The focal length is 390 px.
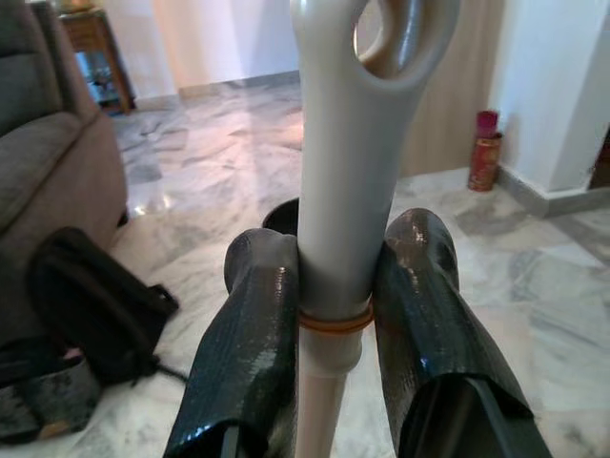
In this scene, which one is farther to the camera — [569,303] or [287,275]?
[569,303]

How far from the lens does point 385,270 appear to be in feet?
0.282

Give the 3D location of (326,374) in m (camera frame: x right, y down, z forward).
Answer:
(0.005, 0.041, 0.108)

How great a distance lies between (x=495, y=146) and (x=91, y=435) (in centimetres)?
157.9

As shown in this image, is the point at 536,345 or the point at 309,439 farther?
the point at 536,345

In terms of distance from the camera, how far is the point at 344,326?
9.3 cm

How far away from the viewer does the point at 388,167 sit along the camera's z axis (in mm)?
82

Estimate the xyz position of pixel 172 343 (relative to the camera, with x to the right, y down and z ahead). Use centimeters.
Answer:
(-38.6, 33.5, 110.8)

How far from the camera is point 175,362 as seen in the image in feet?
3.465

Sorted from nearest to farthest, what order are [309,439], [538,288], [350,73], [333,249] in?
[350,73]
[333,249]
[309,439]
[538,288]

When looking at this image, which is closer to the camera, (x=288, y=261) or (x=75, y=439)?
(x=288, y=261)

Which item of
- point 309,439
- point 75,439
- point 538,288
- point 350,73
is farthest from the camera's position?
point 538,288

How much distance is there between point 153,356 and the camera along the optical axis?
104.3 centimetres

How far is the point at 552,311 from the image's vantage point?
107.1 cm

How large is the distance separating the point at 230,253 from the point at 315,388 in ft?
0.154

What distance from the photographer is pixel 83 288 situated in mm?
924

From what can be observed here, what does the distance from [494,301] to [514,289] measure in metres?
0.087

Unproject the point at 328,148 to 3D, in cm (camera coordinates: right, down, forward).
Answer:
(0.4, -1.5, 7.5)

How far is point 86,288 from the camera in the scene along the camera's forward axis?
36.44 inches

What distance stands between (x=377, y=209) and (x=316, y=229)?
0.014 metres

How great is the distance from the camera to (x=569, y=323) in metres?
1.033

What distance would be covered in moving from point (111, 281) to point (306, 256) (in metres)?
1.064
